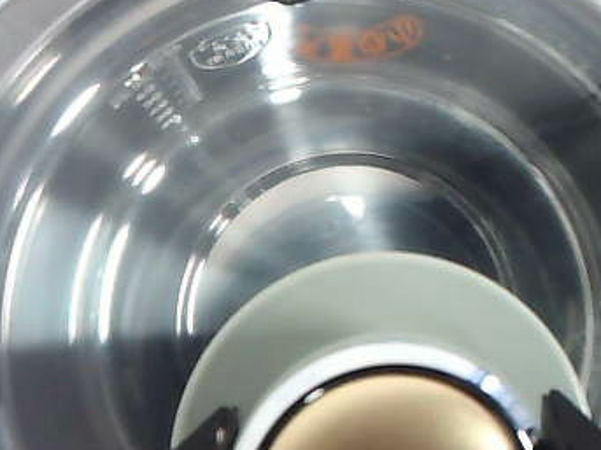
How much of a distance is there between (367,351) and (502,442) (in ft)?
0.072

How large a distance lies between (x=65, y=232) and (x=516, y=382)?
0.163 metres

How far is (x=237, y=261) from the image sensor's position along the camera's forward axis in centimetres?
31.3

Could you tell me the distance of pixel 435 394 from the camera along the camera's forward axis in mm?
107

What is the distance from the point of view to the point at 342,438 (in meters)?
0.107

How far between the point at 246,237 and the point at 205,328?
0.038 meters

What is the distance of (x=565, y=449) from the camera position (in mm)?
103

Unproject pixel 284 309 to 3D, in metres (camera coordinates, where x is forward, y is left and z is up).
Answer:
(0.129, 0.002, -0.014)

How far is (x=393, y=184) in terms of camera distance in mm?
327

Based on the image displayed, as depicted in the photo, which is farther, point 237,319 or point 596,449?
point 237,319

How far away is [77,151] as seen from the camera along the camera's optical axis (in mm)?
230

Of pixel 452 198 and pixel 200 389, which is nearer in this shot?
pixel 200 389

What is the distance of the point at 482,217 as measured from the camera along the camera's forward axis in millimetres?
317

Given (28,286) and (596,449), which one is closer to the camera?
(596,449)

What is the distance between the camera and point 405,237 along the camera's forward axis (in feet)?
1.110

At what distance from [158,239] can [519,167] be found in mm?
133

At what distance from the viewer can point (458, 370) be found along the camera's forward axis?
108 millimetres

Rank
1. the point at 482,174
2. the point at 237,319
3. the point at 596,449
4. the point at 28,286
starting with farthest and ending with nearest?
1. the point at 482,174
2. the point at 28,286
3. the point at 237,319
4. the point at 596,449

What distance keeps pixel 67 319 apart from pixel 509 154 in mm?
160

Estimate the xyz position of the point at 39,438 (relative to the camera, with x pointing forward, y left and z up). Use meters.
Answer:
(0.242, 0.074, -0.062)

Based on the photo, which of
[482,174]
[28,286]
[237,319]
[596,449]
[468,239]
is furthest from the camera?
[468,239]

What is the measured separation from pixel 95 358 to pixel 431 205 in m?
0.144

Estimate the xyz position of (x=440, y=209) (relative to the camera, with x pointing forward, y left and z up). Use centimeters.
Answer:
(32.9, -5.8, 0.7)
